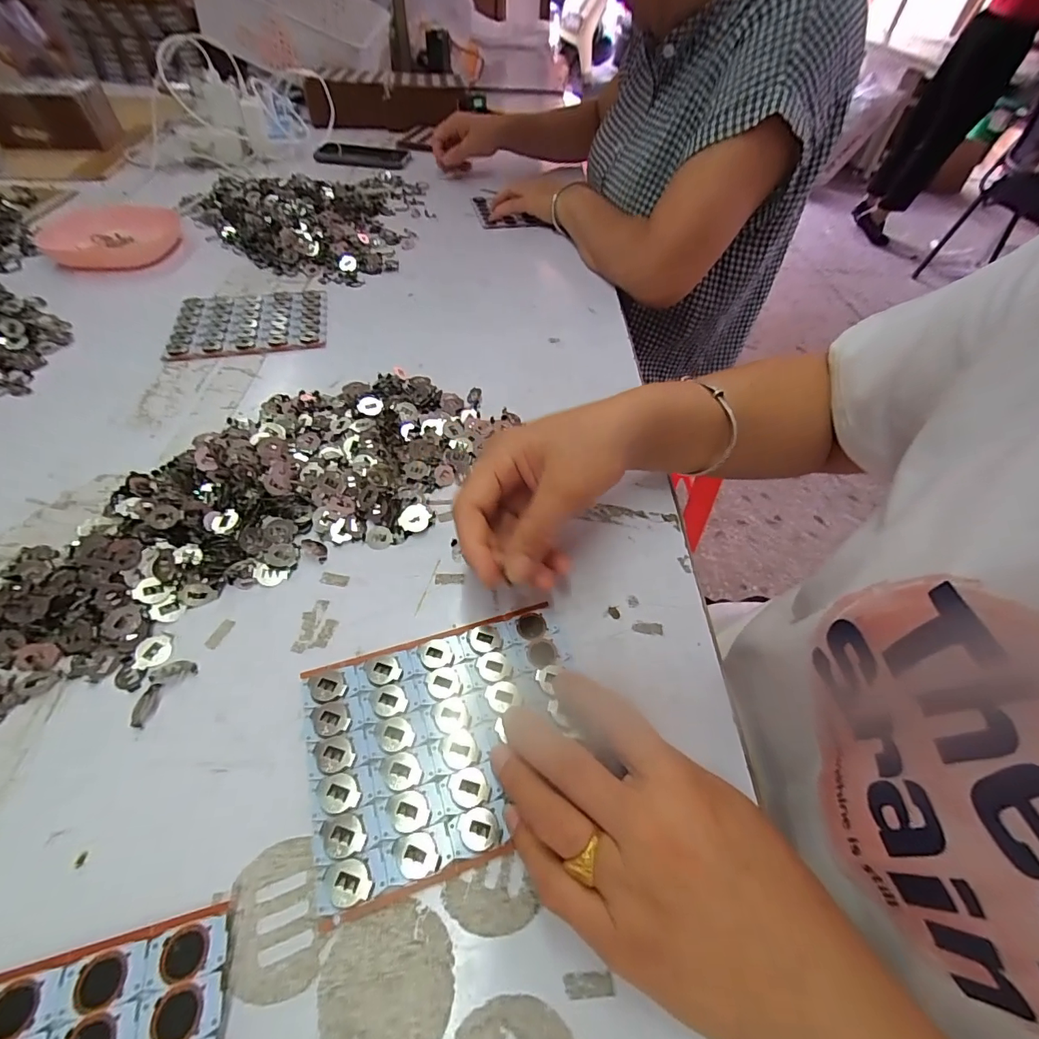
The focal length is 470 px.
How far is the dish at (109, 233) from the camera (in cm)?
57.5
